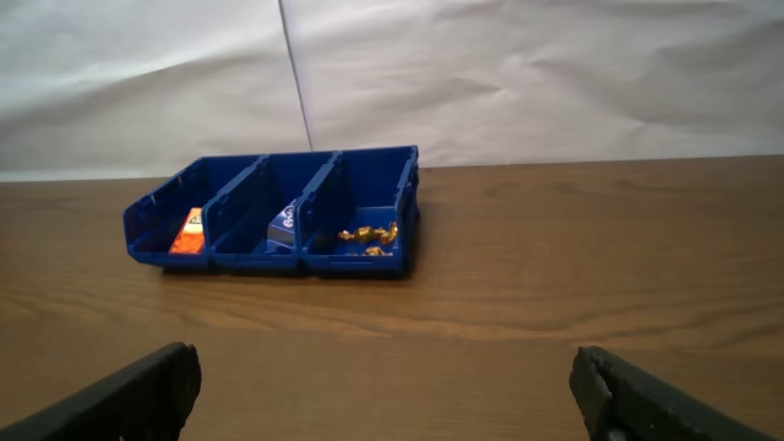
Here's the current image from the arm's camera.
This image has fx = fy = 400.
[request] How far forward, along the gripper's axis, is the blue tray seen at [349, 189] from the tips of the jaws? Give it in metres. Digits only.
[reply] 0.381
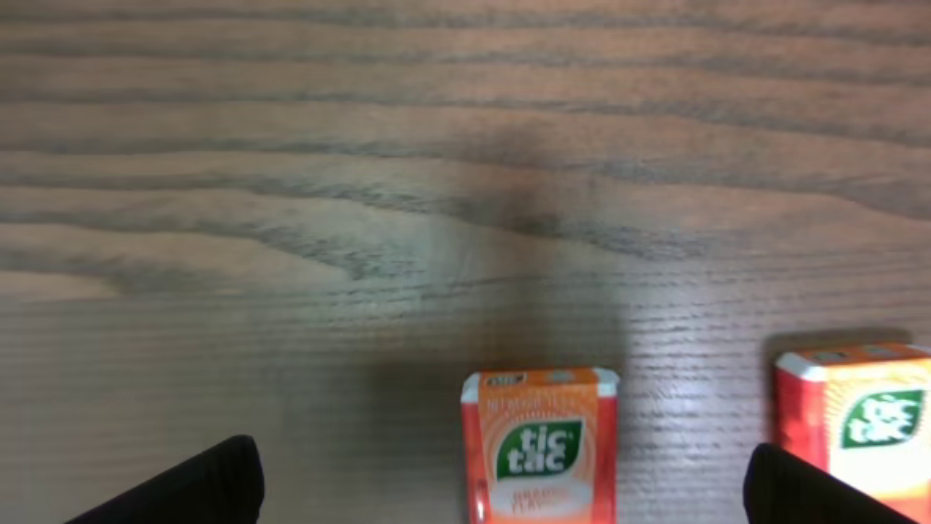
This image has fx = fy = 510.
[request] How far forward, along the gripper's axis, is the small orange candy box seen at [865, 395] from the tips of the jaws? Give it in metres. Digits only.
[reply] 0.033
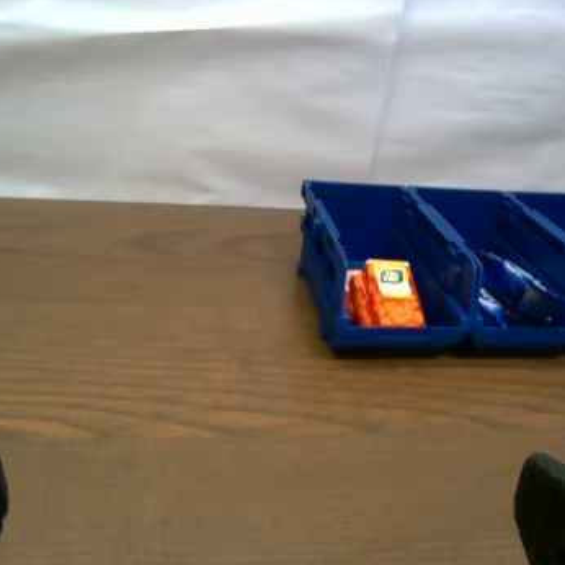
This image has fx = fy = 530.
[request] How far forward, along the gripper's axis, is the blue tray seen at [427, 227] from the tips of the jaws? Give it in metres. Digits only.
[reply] 0.345
